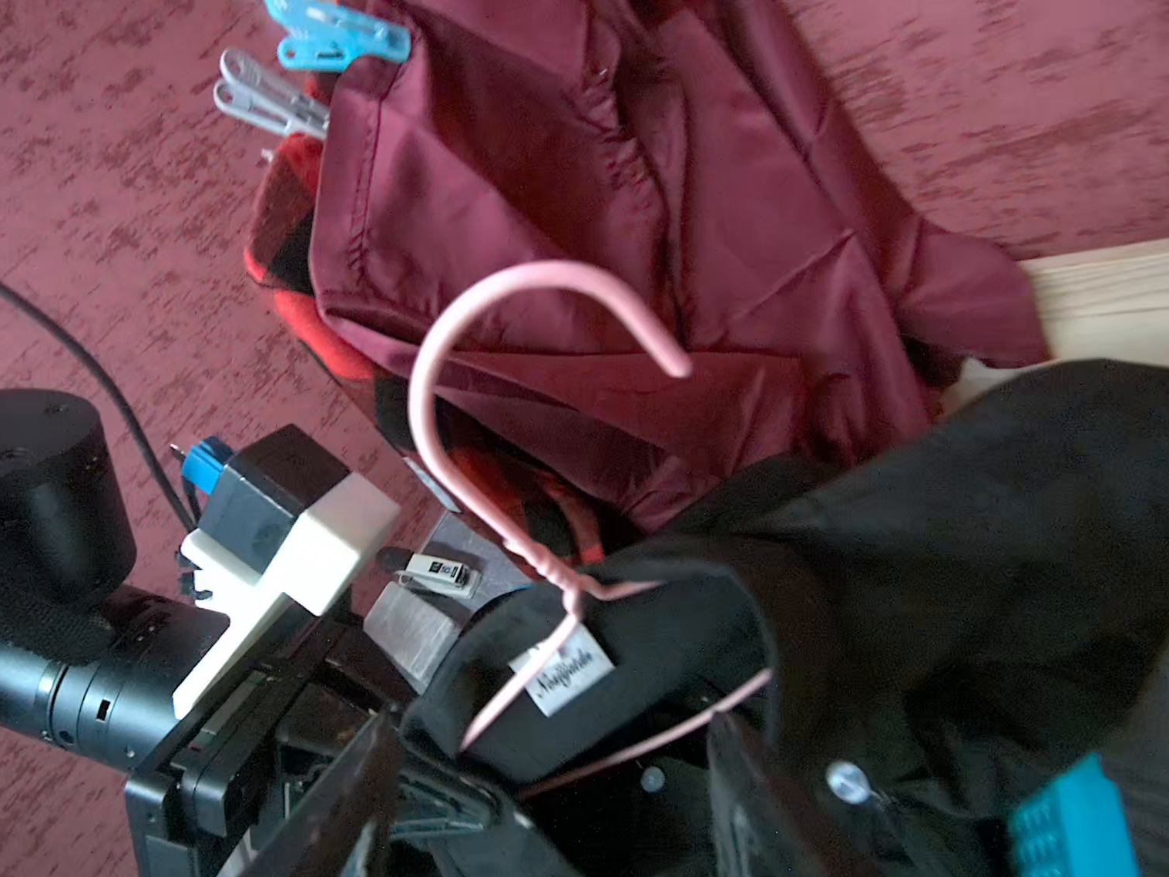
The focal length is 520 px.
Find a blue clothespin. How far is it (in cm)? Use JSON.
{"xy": [333, 33], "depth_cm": 22.2}
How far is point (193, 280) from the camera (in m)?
0.60
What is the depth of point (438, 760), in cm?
18.6
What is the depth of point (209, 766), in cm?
15.4
